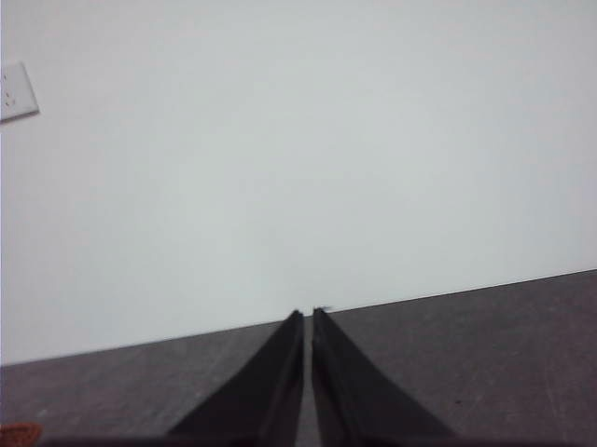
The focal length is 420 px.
How far does point (181, 305) lie from the point of view of this shot? Answer in cm. No need to be exact. 80
If I'm looking through this camera, how far away is point (373, 262)? Answer in cm. No need to be exact. 74
What distance is point (60, 366) from the camera at? Answer in cm. No need to be exact. 79
How far away does point (247, 274) sit from the point where this was shot? Answer in cm. No need to be exact. 77
camera to point (14, 43) distance pls
Answer in cm. No need to be exact. 73
need distance point (379, 390) to point (14, 43)
Answer in cm. No need to be exact. 90
